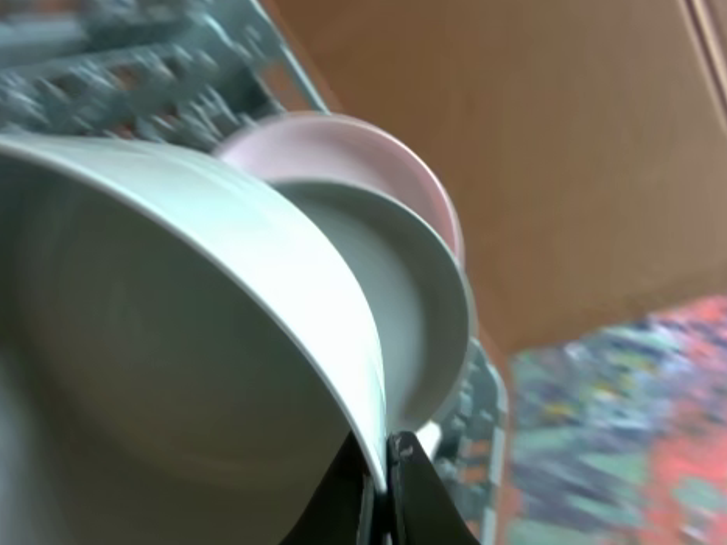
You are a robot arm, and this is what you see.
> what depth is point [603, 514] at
100.6cm.
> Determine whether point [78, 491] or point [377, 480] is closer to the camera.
Point [377, 480].
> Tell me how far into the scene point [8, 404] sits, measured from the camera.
12.9cm.
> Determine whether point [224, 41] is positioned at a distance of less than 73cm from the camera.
Yes.
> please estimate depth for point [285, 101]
47.7cm.
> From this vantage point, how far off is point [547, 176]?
72.4cm.
